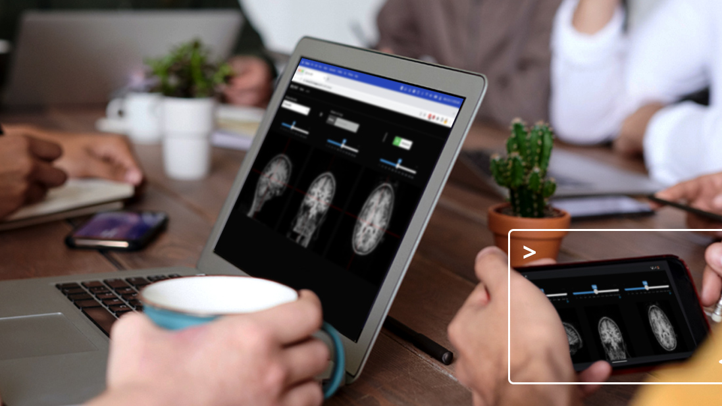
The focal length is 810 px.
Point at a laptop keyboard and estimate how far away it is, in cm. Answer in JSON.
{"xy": [109, 297], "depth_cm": 56.8}
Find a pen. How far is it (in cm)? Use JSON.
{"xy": [700, 212], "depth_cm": 74.9}
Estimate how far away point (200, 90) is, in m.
0.953
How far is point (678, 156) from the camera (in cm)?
102.3
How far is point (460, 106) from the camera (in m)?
0.510
